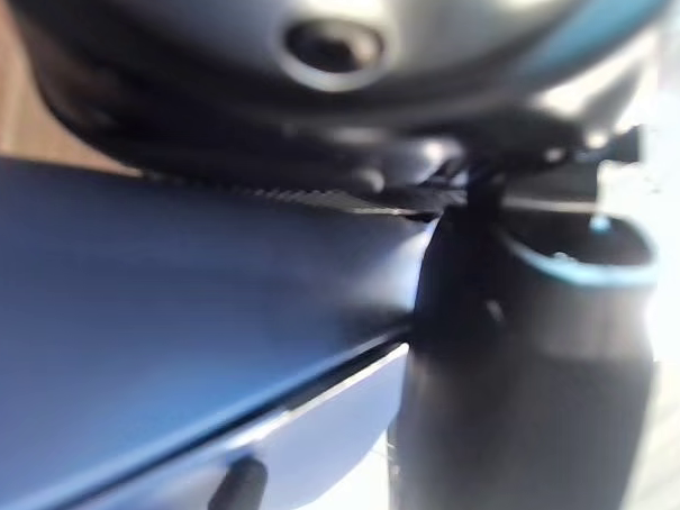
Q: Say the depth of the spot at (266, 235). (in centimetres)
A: 7.0 cm.
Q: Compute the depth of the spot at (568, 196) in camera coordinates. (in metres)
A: 0.044 m.
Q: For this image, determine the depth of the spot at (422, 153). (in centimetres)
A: 5.4 cm.
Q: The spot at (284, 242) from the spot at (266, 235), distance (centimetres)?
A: 0.4 cm.
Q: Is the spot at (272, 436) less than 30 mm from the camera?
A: No.
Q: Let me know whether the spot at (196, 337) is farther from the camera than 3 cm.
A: Yes.
